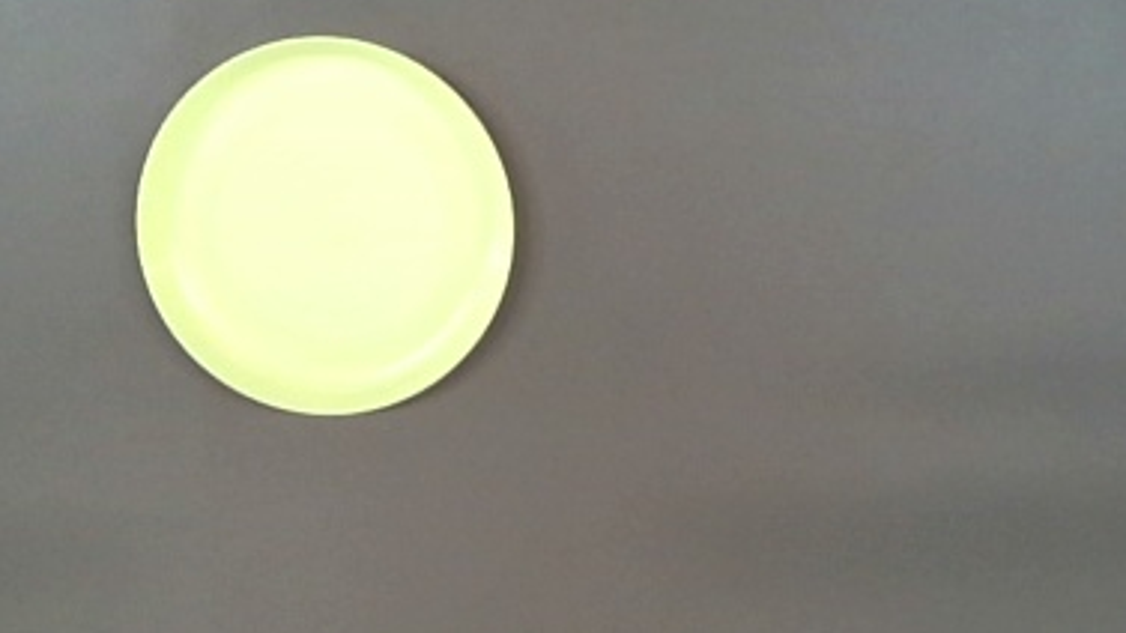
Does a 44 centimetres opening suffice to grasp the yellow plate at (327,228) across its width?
yep
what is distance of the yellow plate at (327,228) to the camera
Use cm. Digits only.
57.9
